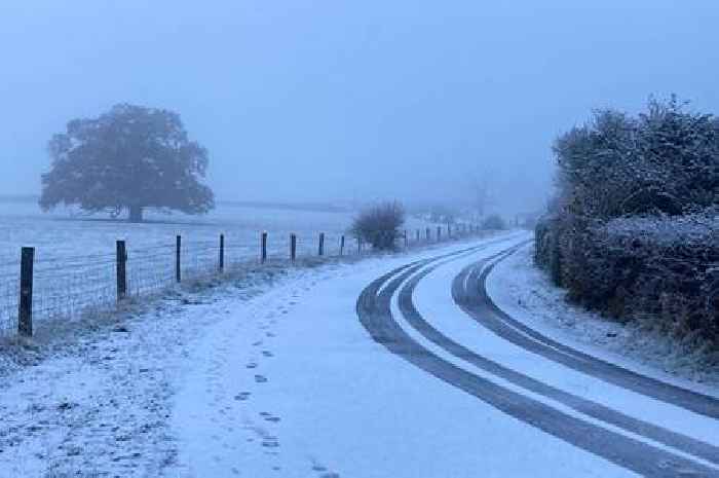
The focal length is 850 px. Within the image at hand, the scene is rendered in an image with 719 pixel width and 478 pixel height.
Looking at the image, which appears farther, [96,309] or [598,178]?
[598,178]

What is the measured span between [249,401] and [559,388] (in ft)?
11.5

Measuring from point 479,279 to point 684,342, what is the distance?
1349 cm

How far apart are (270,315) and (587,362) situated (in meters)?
6.28

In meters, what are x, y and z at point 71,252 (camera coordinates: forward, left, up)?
(31.73, 10.74, -0.50)

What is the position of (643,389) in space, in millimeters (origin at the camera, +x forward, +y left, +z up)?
(9805, -3272, -1728)

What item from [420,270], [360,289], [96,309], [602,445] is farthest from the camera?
[420,270]

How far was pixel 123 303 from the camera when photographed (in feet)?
49.8

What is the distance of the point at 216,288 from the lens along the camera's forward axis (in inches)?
756

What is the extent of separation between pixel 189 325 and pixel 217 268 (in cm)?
964

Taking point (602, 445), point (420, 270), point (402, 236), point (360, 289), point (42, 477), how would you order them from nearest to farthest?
point (42, 477) < point (602, 445) < point (360, 289) < point (420, 270) < point (402, 236)

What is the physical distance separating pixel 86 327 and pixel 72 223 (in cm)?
5237

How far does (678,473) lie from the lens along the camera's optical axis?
20.7 feet

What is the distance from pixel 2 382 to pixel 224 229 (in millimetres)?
52254

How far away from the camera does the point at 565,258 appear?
19703 millimetres

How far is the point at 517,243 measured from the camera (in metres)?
57.5

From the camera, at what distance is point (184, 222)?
73188mm

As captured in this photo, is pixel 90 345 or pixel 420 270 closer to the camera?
pixel 90 345

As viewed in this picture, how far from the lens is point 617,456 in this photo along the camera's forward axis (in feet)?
22.1

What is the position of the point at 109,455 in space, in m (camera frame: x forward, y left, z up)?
(6.48, 1.90, -1.65)

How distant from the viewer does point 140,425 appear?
291 inches

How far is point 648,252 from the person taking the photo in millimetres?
14523

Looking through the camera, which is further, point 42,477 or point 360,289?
point 360,289
